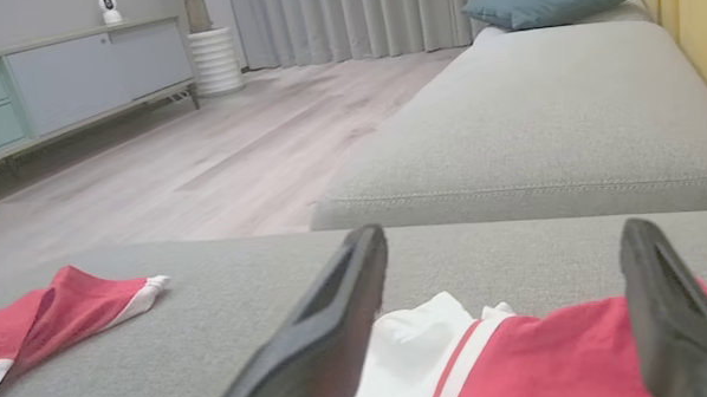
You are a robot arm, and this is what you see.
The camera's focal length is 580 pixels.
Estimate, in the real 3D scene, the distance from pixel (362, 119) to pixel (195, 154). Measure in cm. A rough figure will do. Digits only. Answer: 66
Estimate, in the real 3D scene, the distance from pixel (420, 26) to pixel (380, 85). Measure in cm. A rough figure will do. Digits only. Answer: 99
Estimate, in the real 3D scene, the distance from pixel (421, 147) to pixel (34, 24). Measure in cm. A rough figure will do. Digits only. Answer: 283
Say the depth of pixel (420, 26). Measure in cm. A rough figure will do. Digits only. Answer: 392
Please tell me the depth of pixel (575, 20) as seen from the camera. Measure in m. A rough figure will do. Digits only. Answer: 1.63
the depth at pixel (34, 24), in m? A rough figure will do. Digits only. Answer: 3.05
